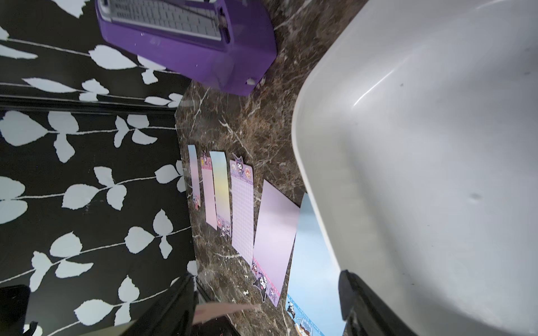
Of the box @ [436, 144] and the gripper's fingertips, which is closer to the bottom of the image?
the gripper's fingertips
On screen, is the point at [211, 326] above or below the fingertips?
below
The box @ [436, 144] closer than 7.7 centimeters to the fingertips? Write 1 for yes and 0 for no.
0
